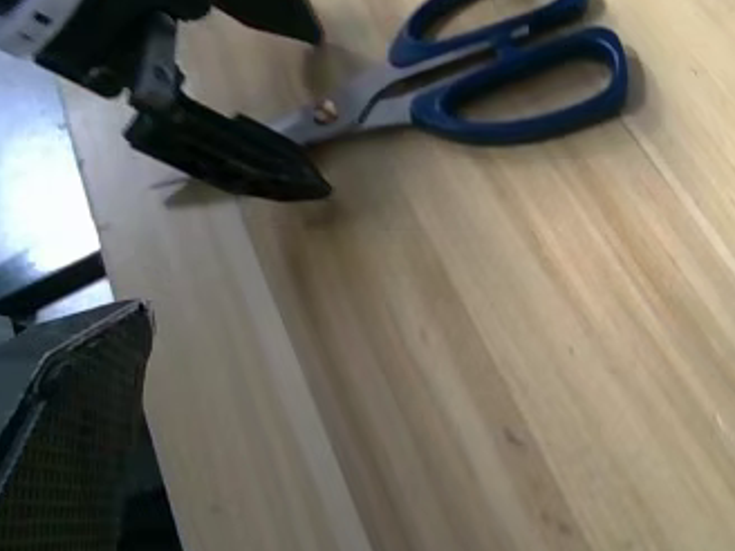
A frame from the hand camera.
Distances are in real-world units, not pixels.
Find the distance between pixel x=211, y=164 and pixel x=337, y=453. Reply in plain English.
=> Estimated: 10.1 cm.
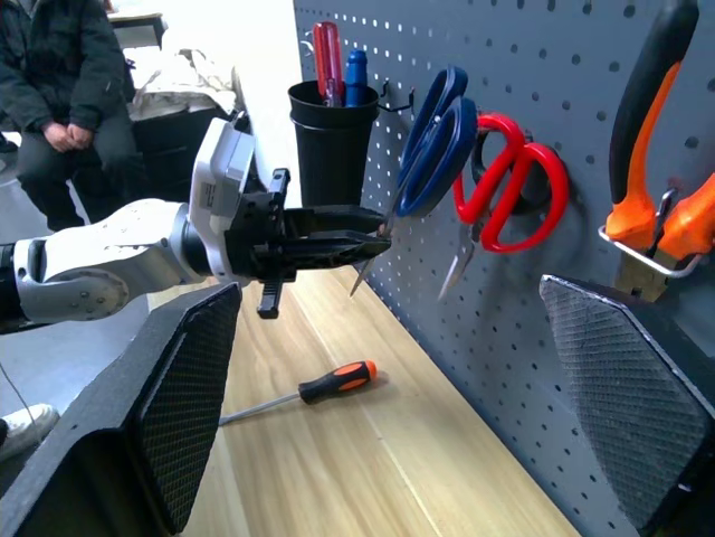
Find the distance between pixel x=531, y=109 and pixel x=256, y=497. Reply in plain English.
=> Estimated: 36.7 cm.
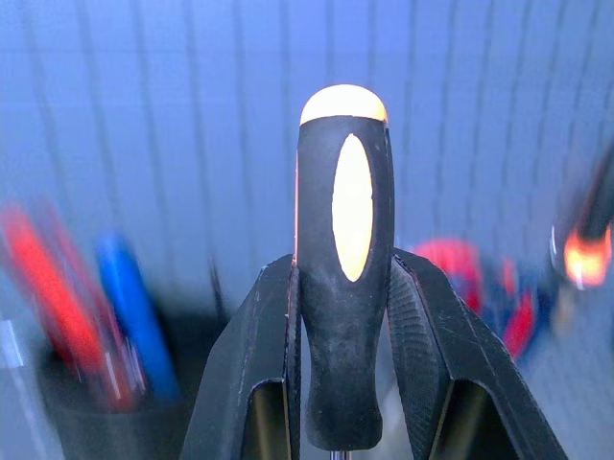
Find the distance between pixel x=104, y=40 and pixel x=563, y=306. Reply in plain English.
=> Estimated: 40.1 cm.
